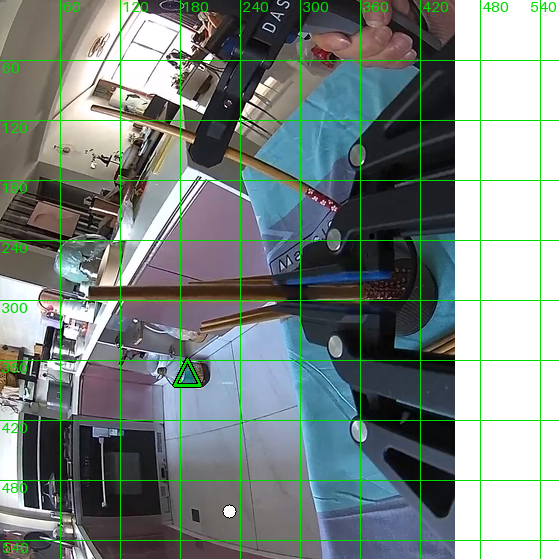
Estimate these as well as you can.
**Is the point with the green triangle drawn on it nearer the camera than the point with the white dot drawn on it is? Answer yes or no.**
No.

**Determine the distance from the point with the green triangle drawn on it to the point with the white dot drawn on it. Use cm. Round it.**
93 centimetres.

